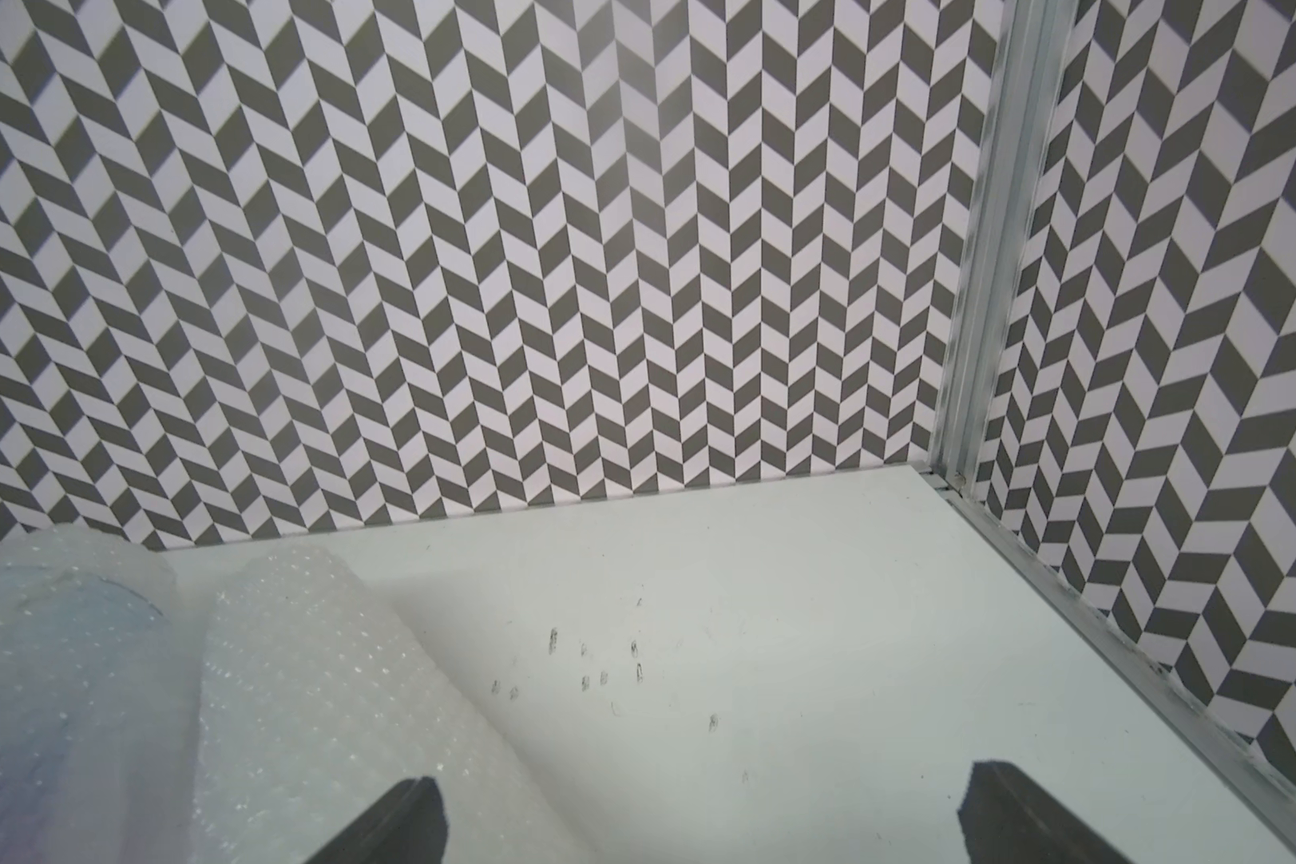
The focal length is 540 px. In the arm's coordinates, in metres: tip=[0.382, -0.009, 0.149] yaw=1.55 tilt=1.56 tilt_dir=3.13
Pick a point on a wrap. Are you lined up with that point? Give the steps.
Wrap: pixel (329, 659)
Going straight down, the gripper lands: below the image
Offset right in the image ≈ -0.138 m
Offset up in the image ≈ 0.103 m
Image right, in the arm's axes = (cos(yaw), sin(yaw)) = (cos(1.55), sin(1.55)) = (0.021, 1.000)
Image up, in the arm's axes = (-sin(yaw), cos(yaw)) = (-1.000, 0.021)
Move = offset right · image right + offset up · image up = -0.138 · (0.021, 1.000) + 0.103 · (-1.000, 0.021) = (-0.106, -0.136) m
New position = tip + move = (0.382, -0.009) + (-0.106, -0.136) = (0.276, -0.145) m
Distance to move = √((-0.106)² + (-0.136)²) = 0.172 m
Lined up (within 0.02 m)? 0.172 ≥ 0.02, so no
